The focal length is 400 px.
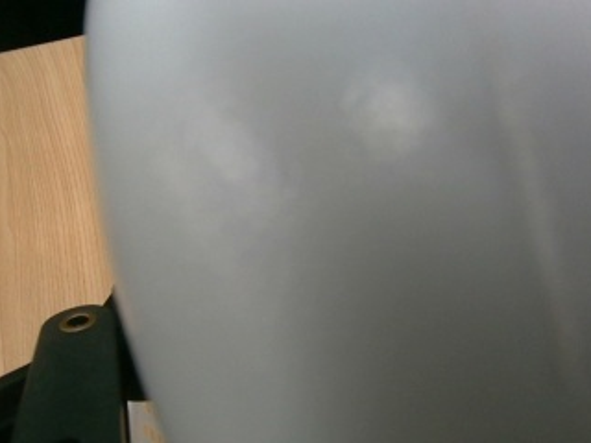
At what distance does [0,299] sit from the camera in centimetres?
22.5

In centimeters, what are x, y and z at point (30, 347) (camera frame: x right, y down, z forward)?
(-14.5, 6.9, 20.9)

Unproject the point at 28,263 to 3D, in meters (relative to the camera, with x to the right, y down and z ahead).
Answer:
(-0.168, 0.026, 0.241)

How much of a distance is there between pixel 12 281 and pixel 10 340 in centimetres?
4.0

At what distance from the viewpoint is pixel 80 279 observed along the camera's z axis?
23.6cm

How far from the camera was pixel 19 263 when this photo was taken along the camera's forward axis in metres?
0.241

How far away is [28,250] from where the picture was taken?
24.8 centimetres

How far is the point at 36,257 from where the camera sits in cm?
24.4

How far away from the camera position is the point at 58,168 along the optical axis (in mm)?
293

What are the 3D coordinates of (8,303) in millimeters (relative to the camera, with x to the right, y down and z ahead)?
(-169, 48, 224)

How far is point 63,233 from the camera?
0.843ft

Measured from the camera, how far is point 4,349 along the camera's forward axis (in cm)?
20.8

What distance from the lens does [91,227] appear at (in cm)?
26.1
